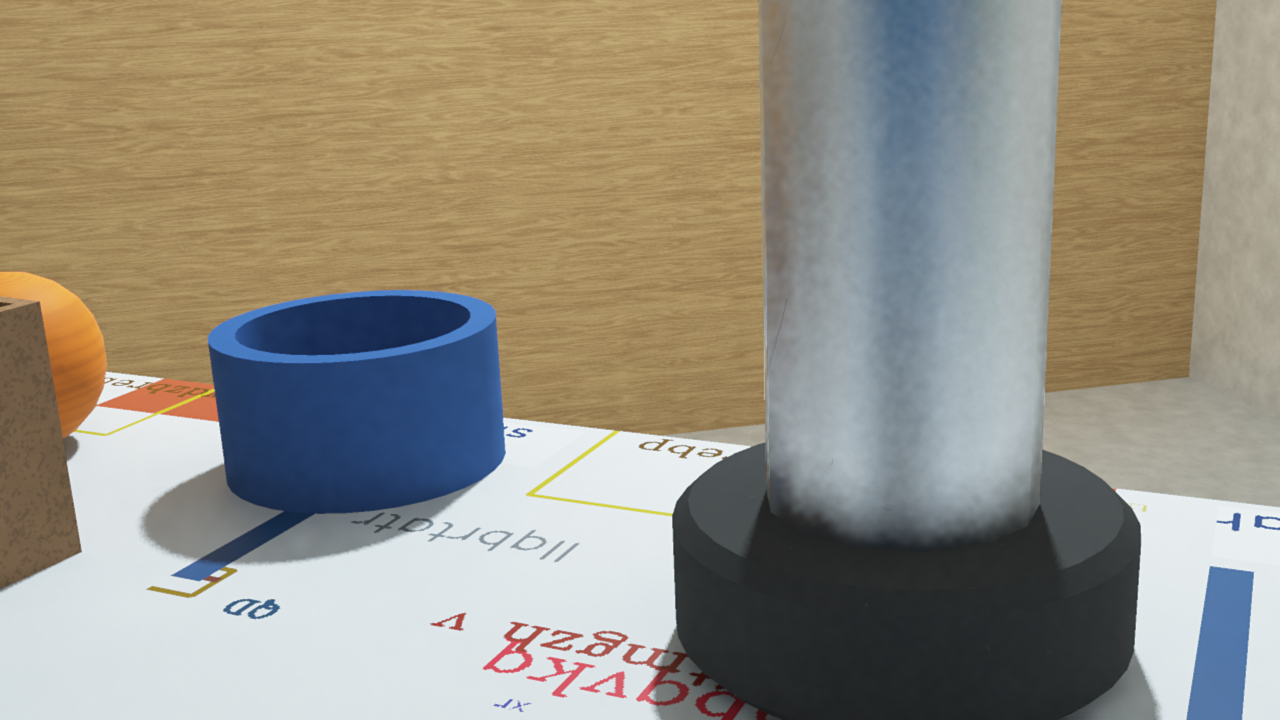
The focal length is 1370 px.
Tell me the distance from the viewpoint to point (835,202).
About 0.28 m.
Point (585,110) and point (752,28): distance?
It's about 0.42 m.
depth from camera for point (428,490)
Depth: 0.42 m.
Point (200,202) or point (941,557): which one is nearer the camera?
Point (941,557), it seems.
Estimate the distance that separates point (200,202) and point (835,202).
My estimate is 2.87 m.
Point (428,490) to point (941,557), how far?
I'd say 0.19 m.
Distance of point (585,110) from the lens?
Roughly 3.07 m.
